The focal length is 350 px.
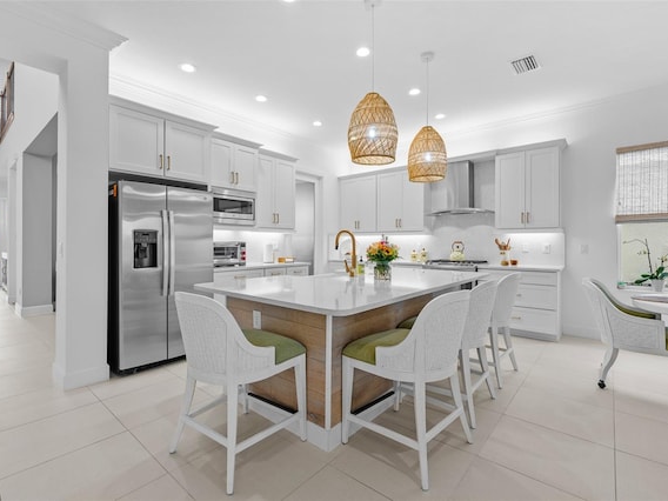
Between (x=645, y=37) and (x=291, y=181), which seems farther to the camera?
(x=291, y=181)

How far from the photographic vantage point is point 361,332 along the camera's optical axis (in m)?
2.33

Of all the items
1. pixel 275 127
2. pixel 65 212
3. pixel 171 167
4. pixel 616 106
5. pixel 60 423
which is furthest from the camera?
pixel 275 127

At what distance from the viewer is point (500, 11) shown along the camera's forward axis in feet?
9.40

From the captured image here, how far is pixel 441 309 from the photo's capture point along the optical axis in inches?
71.8

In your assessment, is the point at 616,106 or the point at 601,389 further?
the point at 616,106

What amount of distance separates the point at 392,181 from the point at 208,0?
407cm

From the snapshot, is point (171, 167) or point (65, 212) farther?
point (171, 167)

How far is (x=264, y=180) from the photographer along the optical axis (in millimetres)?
5190

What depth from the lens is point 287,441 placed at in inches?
84.3

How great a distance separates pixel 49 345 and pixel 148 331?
1768mm

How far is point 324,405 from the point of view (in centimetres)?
210

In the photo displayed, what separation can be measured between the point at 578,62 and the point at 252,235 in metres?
4.57

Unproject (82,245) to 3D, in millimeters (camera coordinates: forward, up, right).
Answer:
(2965, 44, -2139)

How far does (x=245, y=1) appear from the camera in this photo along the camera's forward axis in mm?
2752

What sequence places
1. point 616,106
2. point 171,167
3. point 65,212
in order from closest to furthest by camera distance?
1. point 65,212
2. point 171,167
3. point 616,106

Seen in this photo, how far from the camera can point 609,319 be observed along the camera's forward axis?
9.83 feet

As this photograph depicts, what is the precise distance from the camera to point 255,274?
472cm

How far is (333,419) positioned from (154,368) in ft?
7.14

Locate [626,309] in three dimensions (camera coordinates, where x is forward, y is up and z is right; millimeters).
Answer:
(3172, -527, 2589)

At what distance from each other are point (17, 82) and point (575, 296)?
9552 millimetres

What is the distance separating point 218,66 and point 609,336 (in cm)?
455

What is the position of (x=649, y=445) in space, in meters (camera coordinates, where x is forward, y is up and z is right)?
(2.16, -1.17, 1.90)
